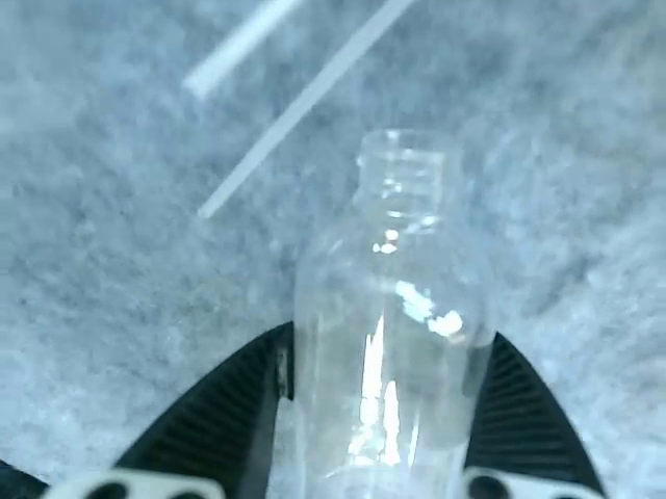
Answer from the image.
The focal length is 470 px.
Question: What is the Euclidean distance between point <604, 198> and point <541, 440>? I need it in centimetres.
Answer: 5.8 centimetres

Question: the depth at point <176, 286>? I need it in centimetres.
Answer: 13.1 centimetres

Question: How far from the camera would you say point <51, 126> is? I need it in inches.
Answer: 4.3 inches

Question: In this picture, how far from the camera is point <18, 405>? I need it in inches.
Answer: 6.4 inches

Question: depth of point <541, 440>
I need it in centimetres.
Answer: 8.6 centimetres

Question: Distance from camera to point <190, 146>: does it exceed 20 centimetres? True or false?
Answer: False

